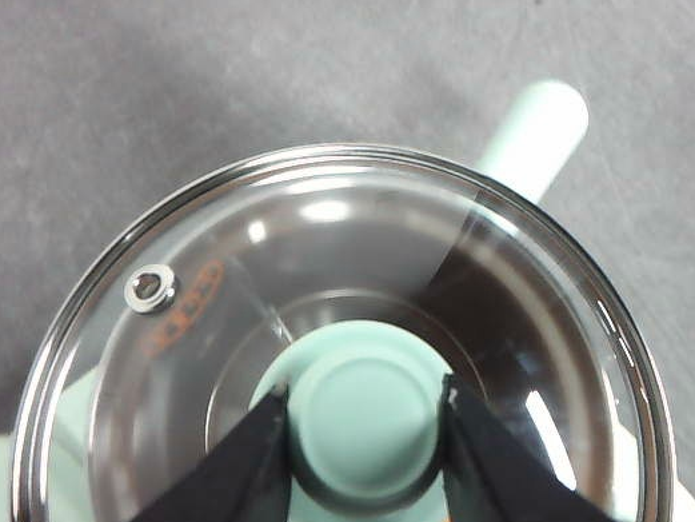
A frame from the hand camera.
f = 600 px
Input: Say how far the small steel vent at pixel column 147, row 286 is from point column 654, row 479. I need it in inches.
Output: They're about 5.5 inches apart.
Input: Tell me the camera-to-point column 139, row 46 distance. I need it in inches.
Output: Looks like 15.3 inches.
